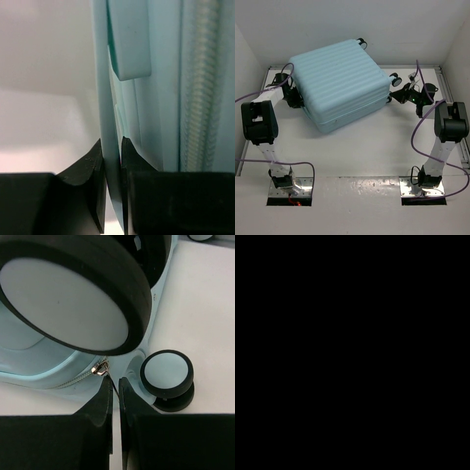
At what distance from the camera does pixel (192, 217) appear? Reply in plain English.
Somewhere near 2.9 centimetres.
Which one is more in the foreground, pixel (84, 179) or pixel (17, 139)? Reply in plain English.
Pretty sure it's pixel (84, 179).
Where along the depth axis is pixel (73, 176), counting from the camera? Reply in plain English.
About 7.4 centimetres.
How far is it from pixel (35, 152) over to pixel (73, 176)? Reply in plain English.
That's roughly 11.1 centimetres.
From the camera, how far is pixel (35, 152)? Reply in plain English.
17.1 centimetres from the camera.
